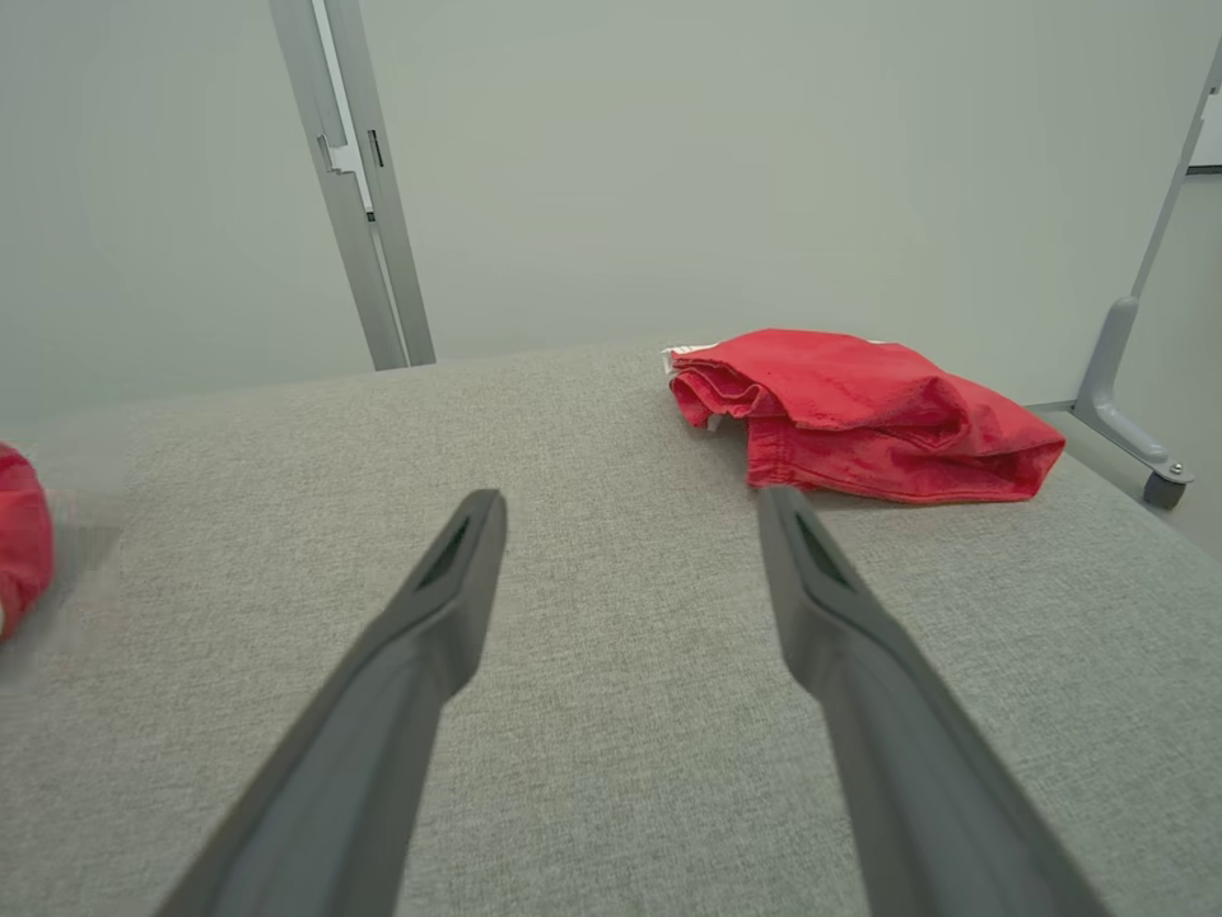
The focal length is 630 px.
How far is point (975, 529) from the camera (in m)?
0.282
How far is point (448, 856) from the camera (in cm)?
17.9
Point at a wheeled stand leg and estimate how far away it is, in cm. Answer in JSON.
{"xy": [1097, 409], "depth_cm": 93.5}
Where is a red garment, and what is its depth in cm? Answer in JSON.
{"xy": [882, 428], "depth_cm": 28.2}
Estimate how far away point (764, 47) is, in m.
0.649
